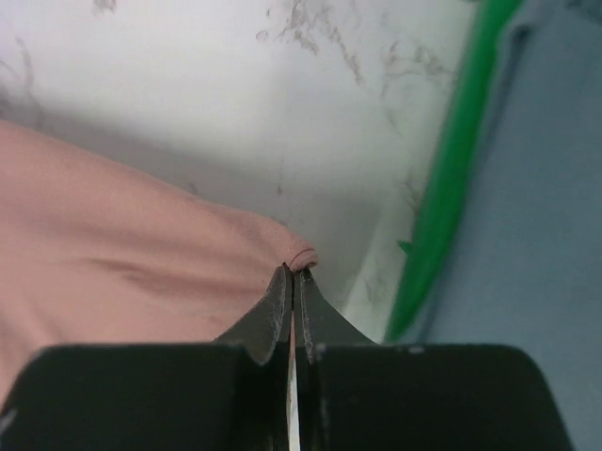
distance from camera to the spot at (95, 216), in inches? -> Estimated at 7.2 in.
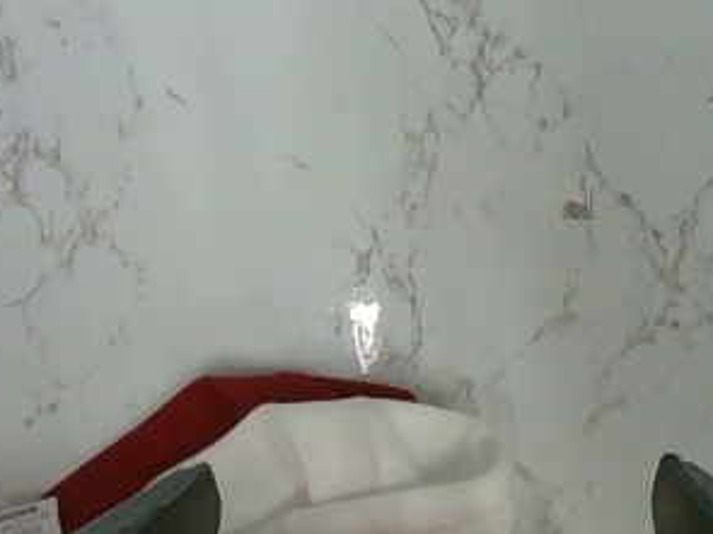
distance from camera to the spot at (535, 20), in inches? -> Estimated at 12.2 in.
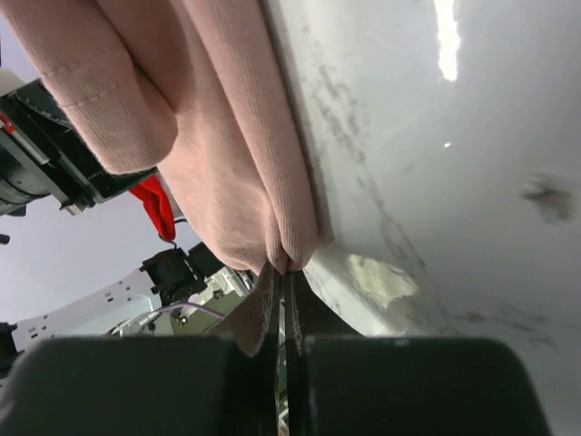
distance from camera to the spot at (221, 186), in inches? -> Estimated at 4.6 in.
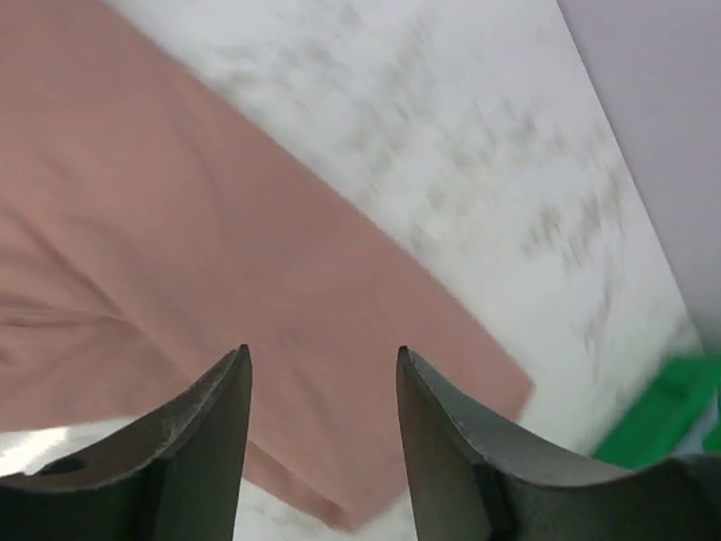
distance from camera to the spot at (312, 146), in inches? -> Estimated at 14.5 in.
